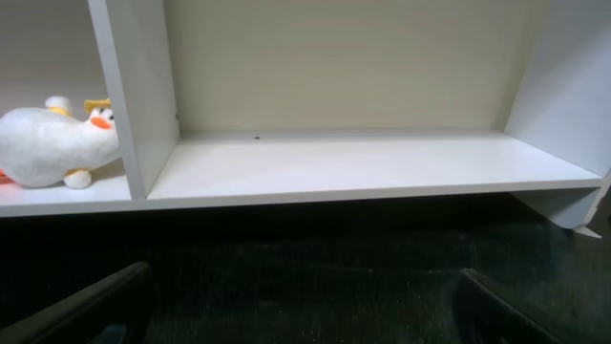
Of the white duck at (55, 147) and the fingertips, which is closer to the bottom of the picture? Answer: The fingertips are closer to the bottom edge than the white duck at (55, 147).
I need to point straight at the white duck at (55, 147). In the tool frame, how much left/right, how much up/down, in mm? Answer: To line the gripper up with the white duck at (55, 147) in its own frame, it should move 230 mm left and 38 mm down.
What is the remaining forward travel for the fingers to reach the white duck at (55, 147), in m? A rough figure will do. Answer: Along where the gripper points, the separation between its tips and the white duck at (55, 147) is 0.18 m.
